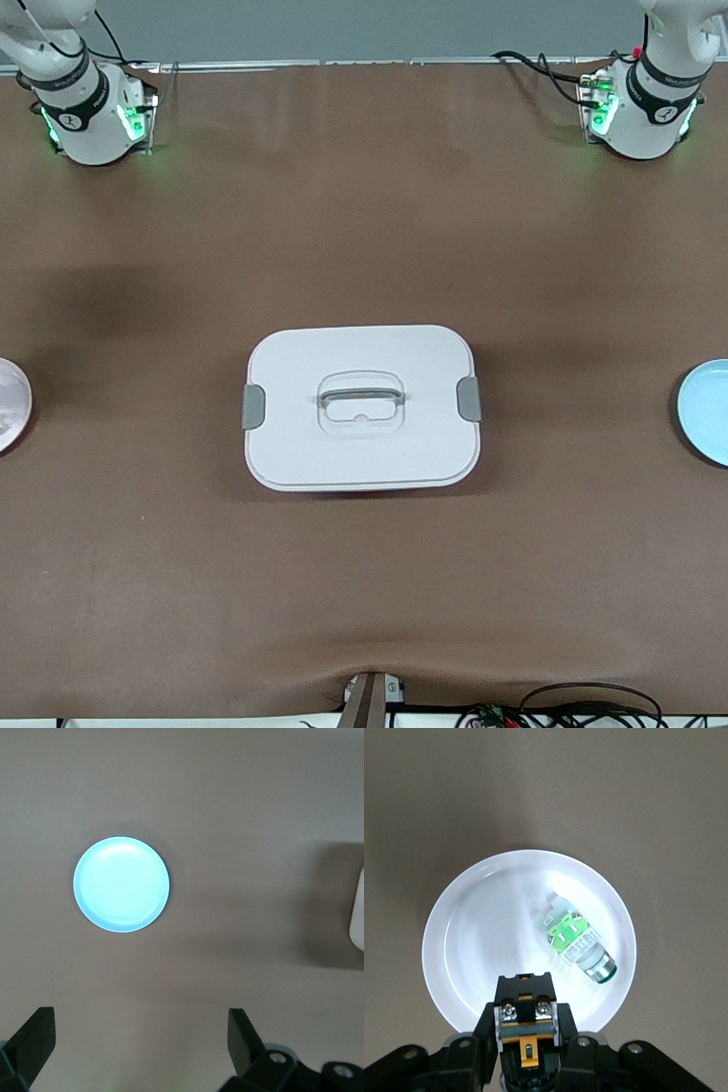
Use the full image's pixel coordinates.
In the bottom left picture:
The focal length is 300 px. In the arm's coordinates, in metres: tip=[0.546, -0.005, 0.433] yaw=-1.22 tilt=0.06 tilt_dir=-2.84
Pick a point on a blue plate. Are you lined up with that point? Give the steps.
Blue plate: pixel (121, 884)
Going straight down, the gripper lands at: (155, 912)
Offset right in the image ~ -0.066 m
Offset up in the image ~ 0.058 m
Image right, in the arm's axes = (cos(yaw), sin(yaw)) = (cos(-1.22), sin(-1.22)) = (0.344, -0.939)
Image up, in the arm's axes = (-sin(yaw), cos(yaw)) = (0.939, 0.344)
Move = offset right * image right + offset up * image up = -0.066 * (0.344, -0.939) + 0.058 * (0.939, 0.344) = (0.032, 0.082) m
New position = tip + move = (0.546, -0.005) + (0.032, 0.082) = (0.578, 0.077) m
Length of the move = sqrt(0.032**2 + 0.082**2) = 0.088 m
Lined up (within 0.02 m)? 0.088 >= 0.02, so no
